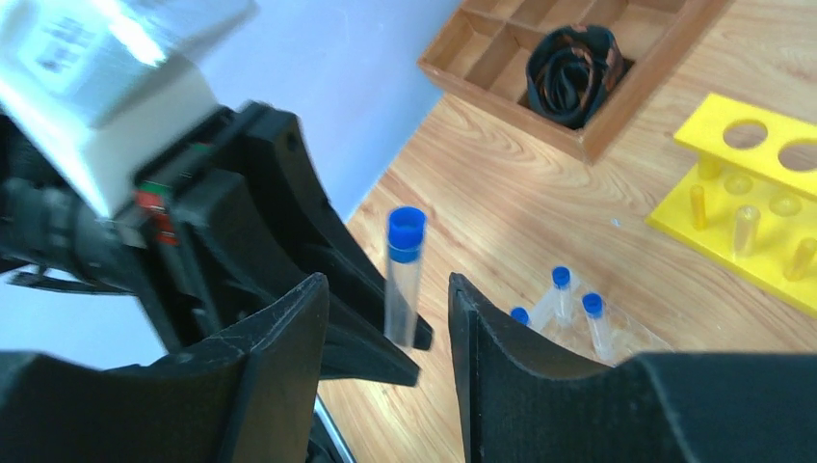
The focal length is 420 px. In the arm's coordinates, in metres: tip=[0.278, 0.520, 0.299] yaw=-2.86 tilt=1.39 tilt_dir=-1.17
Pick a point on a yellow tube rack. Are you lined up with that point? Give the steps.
Yellow tube rack: at (767, 248)
Where the gripper would land if lowered vertically: (395, 287)
Gap right in the picture ≈ 0.152 m
Gap up in the picture ≈ 0.076 m
Picture right, in the arm's axes = (cos(yaw), sin(yaw)) = (cos(-2.86), sin(-2.86)) = (-0.961, -0.278)
Picture up, in the arm's axes = (-sin(yaw), cos(yaw)) = (0.278, -0.961)
Move = gap right × picture right + gap up × picture up = 0.152 × (-0.961, -0.278) + 0.076 × (0.278, -0.961) = (-0.125, -0.115) m
New position = tip + move = (0.278, 0.520) + (-0.125, -0.115) = (0.153, 0.405) m
Distance to move = √((-0.125)² + (-0.115)²) = 0.170 m
Lined up (within 0.02 m)? 0.170 ≥ 0.02, so no
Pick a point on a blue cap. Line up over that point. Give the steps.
Blue cap: at (407, 217)
Where the gripper would land if lowered vertically: (395, 287)
Gap right in the picture ≈ 0.018 m
Gap up in the picture ≈ 0.015 m
Picture right, in the arm's axes = (cos(yaw), sin(yaw)) = (cos(-2.86), sin(-2.86)) = (-0.961, -0.278)
Picture up, in the arm's axes = (-sin(yaw), cos(yaw)) = (0.278, -0.961)
Move = gap right × picture right + gap up × picture up = 0.018 × (-0.961, -0.278) + 0.015 × (0.278, -0.961) = (-0.013, -0.019) m
New position = tip + move = (0.278, 0.520) + (-0.013, -0.019) = (0.265, 0.501) m
Distance to move = √((-0.013)² + (-0.019)²) = 0.023 m
Lined up already (within 0.02 m)? 0.023 ≥ 0.02, so no
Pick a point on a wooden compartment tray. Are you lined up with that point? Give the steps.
Wooden compartment tray: at (491, 69)
Where the gripper would land if lowered vertically: (395, 287)
Gap right in the picture ≈ -0.024 m (measured in the arm's xy plane; from this camera angle, the point appears right of the landing spot)
Gap up in the picture ≈ 0.348 m
Picture right, in the arm's axes = (cos(yaw), sin(yaw)) = (cos(-2.86), sin(-2.86)) = (-0.961, -0.278)
Picture up, in the arm's axes = (-sin(yaw), cos(yaw)) = (0.278, -0.961)
Move = gap right × picture right + gap up × picture up = -0.024 × (-0.961, -0.278) + 0.348 × (0.278, -0.961) = (0.120, -0.328) m
New position = tip + move = (0.278, 0.520) + (0.120, -0.328) = (0.398, 0.192) m
Distance to move = √(0.120² + (-0.328)²) = 0.349 m
Lined up (within 0.02 m)? 0.349 ≥ 0.02, so no
